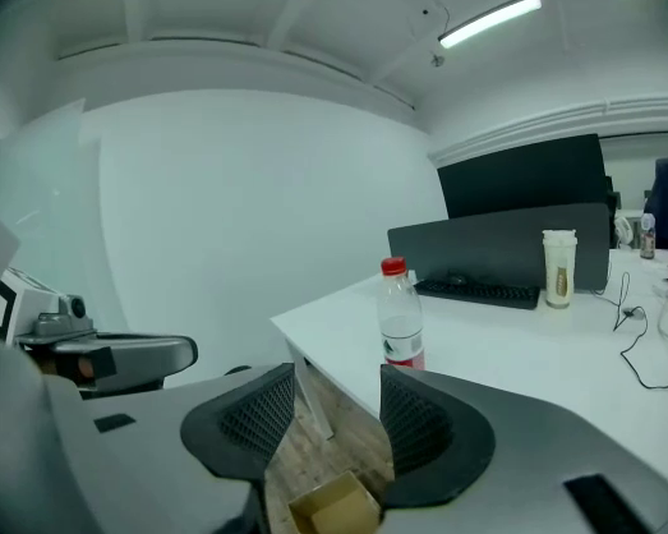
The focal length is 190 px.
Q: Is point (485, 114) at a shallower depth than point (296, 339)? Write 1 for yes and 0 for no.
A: 0
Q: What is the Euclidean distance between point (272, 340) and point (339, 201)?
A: 1.35 m.
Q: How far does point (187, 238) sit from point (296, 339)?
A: 1.11 m.
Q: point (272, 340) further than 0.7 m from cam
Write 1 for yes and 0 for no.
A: 1
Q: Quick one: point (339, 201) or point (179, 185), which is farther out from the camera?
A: Point (339, 201).
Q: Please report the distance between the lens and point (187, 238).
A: 1.13 m.
